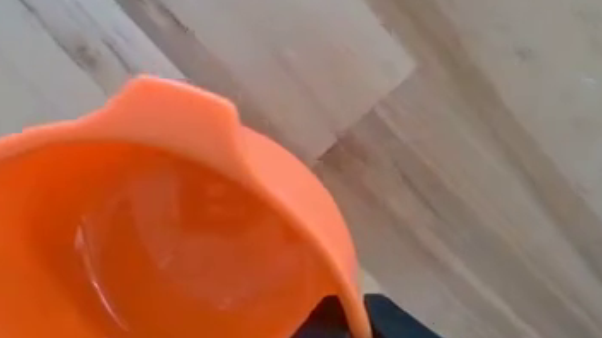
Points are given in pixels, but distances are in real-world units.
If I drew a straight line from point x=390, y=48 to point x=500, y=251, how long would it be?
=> About 2.4 inches.
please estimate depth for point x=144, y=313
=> About 5.3 inches.
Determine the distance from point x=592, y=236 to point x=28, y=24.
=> About 6.1 inches.
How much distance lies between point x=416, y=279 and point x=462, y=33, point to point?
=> About 2.5 inches.
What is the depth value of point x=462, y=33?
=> About 5.3 inches.
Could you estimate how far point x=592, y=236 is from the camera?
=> About 5.6 inches.
